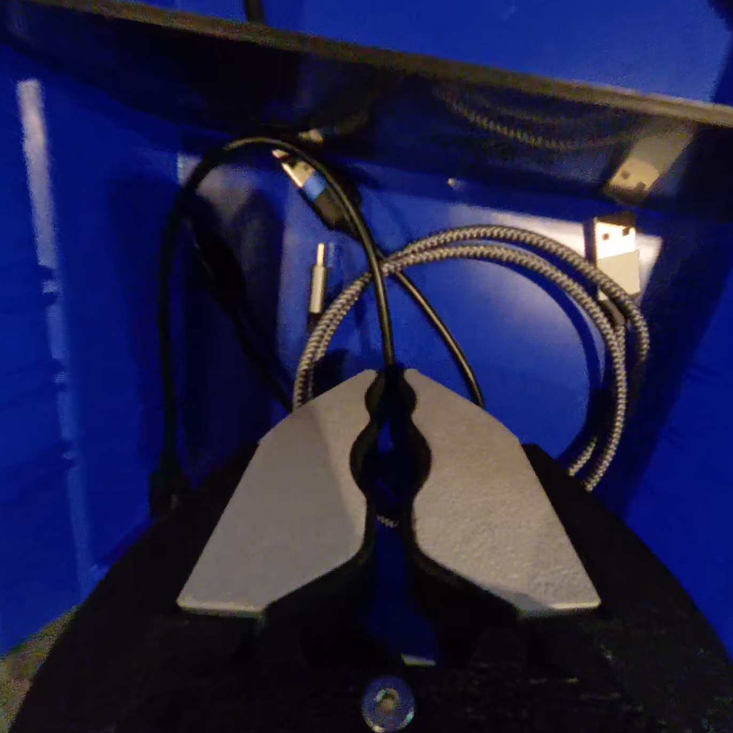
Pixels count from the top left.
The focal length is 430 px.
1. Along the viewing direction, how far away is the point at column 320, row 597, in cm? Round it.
6
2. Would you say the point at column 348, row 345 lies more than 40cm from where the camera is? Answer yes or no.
No
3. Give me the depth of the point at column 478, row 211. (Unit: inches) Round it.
6
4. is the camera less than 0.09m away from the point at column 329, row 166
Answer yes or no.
No
